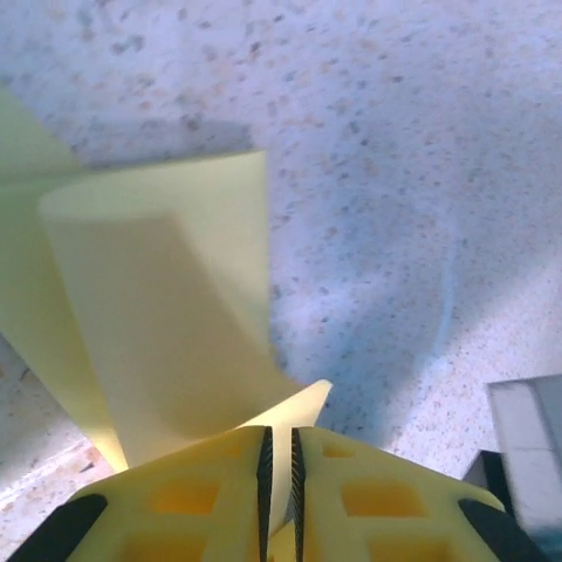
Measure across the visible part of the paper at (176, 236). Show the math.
Actual size ≈ 7.0 cm
Edge pixels: (25, 362), (264, 163)
Size in pixels = √((264 − 25)² + (362 − 163)²) = 311 px
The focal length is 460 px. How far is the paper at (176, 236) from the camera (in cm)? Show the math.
Distance = focal length × actual size ÷ size in pixels = 460 × 7.0 ÷ 311 = 10.4 cm
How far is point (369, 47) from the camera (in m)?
0.14
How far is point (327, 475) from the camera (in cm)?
6.9
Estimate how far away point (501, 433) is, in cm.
9.3
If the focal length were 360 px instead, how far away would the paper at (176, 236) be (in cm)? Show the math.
Distance = focal length × actual size ÷ size in pixels = 360 × 7.0 ÷ 311 = 8.1 cm
